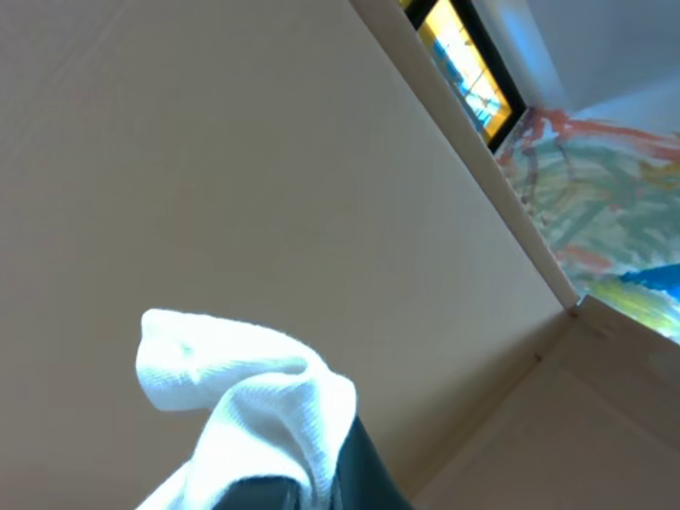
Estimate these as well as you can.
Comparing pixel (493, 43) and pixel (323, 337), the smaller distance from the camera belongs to pixel (323, 337).
